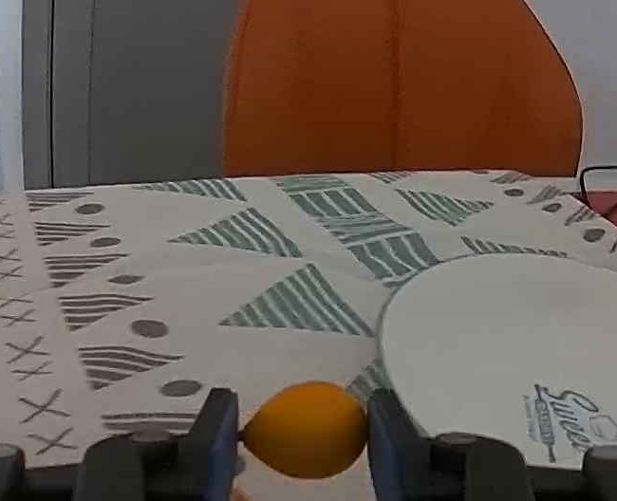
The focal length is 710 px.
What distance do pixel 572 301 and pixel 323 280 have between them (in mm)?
142

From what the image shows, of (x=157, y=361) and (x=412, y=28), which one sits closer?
(x=157, y=361)

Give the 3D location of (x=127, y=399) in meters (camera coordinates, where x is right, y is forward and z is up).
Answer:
(-0.078, 0.294, -0.065)

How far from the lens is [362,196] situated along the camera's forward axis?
1.710ft

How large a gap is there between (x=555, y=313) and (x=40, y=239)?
0.994 ft

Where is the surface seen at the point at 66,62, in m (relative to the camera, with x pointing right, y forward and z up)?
(-0.563, 1.539, 0.438)

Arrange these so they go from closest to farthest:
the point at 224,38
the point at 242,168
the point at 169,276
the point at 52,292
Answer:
the point at 52,292
the point at 169,276
the point at 242,168
the point at 224,38

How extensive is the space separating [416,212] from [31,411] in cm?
31.9

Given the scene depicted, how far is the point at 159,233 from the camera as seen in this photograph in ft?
1.41

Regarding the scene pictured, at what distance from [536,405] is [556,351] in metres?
0.04

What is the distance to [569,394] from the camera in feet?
1.09

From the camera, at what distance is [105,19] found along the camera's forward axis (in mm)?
1531

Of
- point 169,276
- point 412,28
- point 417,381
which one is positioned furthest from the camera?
point 412,28

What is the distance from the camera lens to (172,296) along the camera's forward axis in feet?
1.22

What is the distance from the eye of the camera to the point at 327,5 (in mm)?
754

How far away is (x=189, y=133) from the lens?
5.691 feet

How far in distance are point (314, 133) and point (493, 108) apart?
0.835 ft

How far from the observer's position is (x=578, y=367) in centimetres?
35.1

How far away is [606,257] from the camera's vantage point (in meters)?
0.47

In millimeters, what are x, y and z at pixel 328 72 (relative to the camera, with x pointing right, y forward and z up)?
(22, 757, 195)

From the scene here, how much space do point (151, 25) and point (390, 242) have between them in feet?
4.31

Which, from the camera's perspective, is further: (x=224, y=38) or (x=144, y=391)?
(x=224, y=38)
